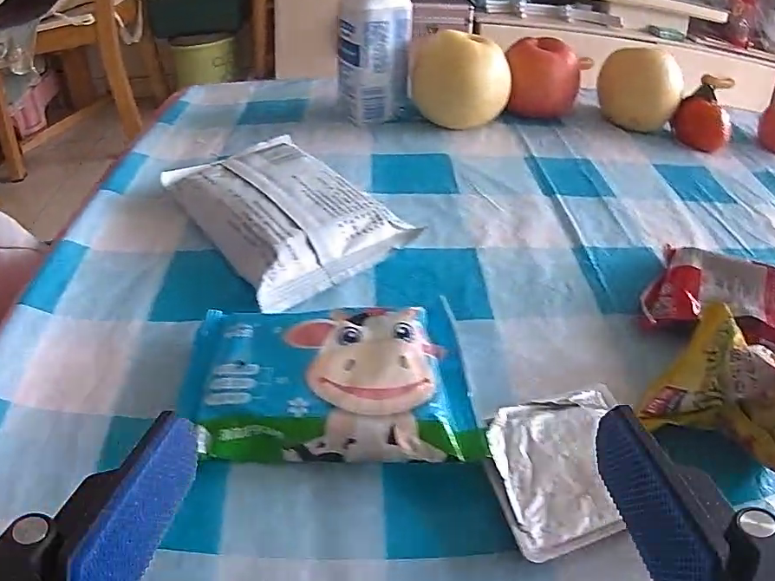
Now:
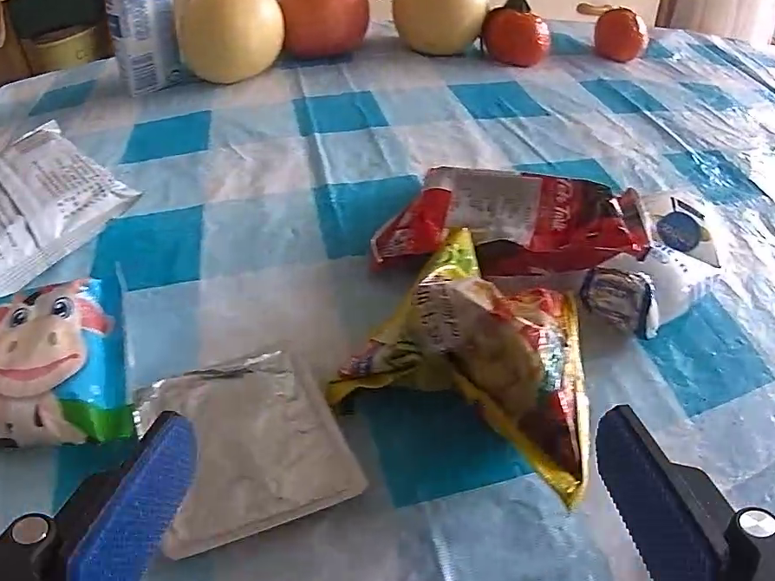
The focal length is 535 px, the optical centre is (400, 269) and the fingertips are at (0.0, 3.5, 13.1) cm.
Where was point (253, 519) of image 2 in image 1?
[595, 529]
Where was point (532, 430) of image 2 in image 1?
out of view
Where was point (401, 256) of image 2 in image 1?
[669, 319]
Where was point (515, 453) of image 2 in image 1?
[770, 477]
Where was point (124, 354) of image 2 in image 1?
[466, 382]
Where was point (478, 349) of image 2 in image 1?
[764, 399]
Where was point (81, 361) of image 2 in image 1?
[432, 385]
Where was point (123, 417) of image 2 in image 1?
[480, 439]
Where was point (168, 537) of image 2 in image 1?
[531, 543]
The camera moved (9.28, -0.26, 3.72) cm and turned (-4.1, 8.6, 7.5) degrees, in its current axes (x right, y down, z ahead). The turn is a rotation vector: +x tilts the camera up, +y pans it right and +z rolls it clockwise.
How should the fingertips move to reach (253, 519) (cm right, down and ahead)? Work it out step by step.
Same point in image 1: (595, 529)
Lens distortion: too large to triangulate
Depth by eye ≈ 13.3 cm
Right of the camera ≈ -4.1 cm
Down from the camera ≈ 7.0 cm
From the fingertips = (right, down, depth) - fingertips = (-4.1, 7.0, 13.3) - (0.0, 3.5, 13.1) = (-4.1, 3.5, 0.2) cm
Between the fingers? no
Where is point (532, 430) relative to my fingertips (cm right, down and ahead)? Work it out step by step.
Same point in image 1: out of view, so can't triangulate
Depth by eye ≈ 13.6 cm
Right of the camera ≈ 3.6 cm
Down from the camera ≈ 4.3 cm
From the fingertips = (right, down, depth) - fingertips = (3.6, 4.3, 13.6) - (0.0, 3.5, 13.1) = (3.6, 0.8, 0.5) cm
Between the fingers? maybe
